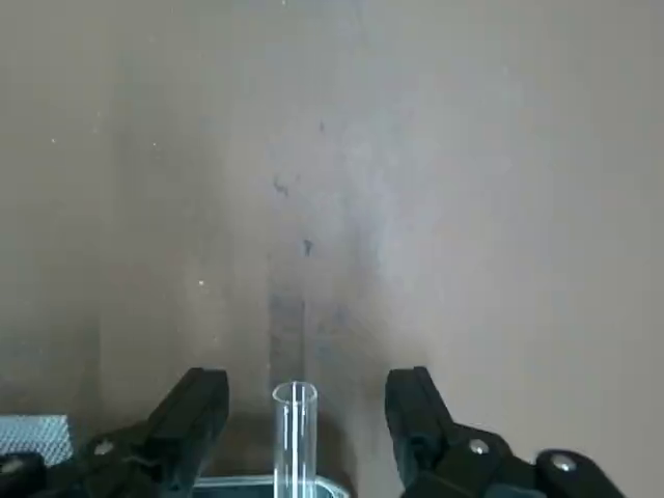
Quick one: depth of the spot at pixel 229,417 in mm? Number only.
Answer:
203
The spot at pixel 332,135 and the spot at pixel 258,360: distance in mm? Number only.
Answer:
123
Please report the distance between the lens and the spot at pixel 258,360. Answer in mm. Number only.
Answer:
205
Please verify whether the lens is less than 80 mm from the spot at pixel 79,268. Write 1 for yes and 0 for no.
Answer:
0
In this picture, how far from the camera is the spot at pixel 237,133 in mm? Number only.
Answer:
211
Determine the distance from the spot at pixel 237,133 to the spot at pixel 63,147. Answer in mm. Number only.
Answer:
92
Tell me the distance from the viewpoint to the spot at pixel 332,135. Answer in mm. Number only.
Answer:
212
